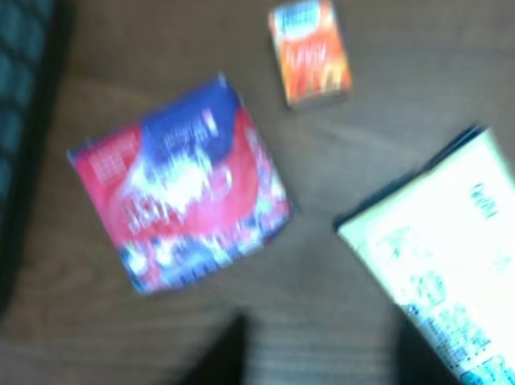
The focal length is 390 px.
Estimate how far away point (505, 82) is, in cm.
32.5
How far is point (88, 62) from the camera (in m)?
0.347
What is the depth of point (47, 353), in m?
0.332
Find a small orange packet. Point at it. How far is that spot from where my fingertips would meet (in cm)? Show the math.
Where the fingertips would meet: pixel (310, 327), depth ≈ 9.5 cm
Small orange packet: pixel (309, 46), depth ≈ 30.5 cm
Ahead = object depth - fingertip depth = 30.5 - 9.5 = 21.0 cm
Right of the fingertips ≈ -0.3 cm
Down from the fingertips ≈ -14.6 cm
Distance = √(ahead² + right² + down²) = √(21.0² + (-0.3)² + (-14.6)²) = 25.6 cm
